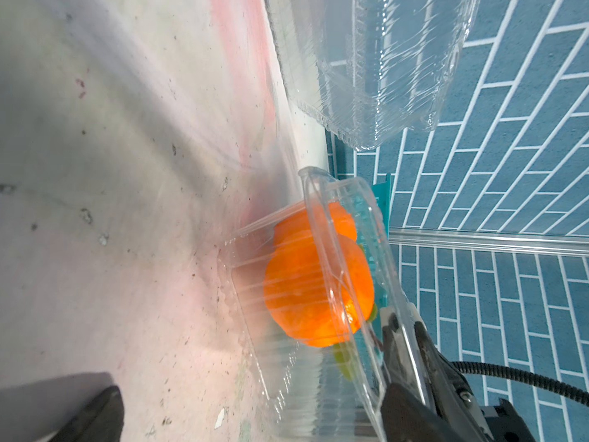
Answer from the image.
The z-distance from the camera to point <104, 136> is 7.8 centimetres.
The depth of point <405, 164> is 60.5 centimetres.
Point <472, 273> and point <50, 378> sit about 87.4 centimetres from each other.
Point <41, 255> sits 6.1 centimetres from the camera.
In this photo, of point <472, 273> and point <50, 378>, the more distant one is point <472, 273>.
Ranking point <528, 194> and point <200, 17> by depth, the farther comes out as point <528, 194>.
